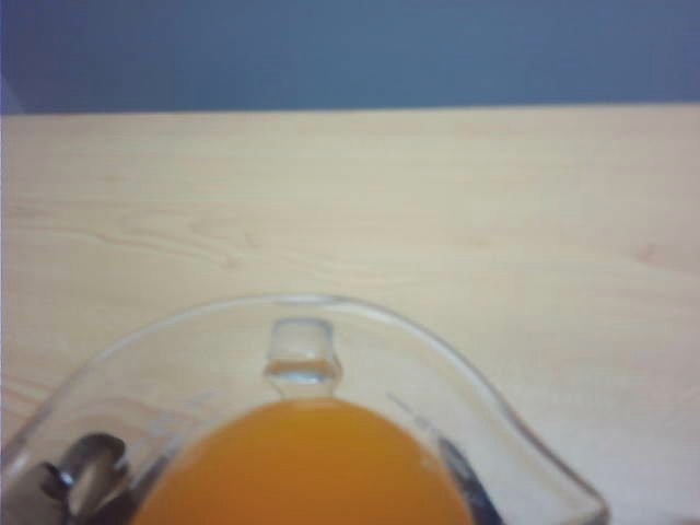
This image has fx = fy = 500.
Input: From where the camera stands, is the surface at x=485, y=91 or the surface at x=528, y=243 closer?
Output: The surface at x=528, y=243.
Input: Could you estimate how far the surface at x=444, y=256 is from the camera?
Output: 0.315 m.
Input: camera distance: the surface at x=588, y=465 less than the surface at x=445, y=50?
Output: Yes.
Input: Which one is closer to the lens, the surface at x=102, y=177 or the surface at x=431, y=302, in this image?
Output: The surface at x=431, y=302.
Input: I want to know how far the surface at x=445, y=50 is from the surface at x=485, y=91.
Output: 0.051 m.
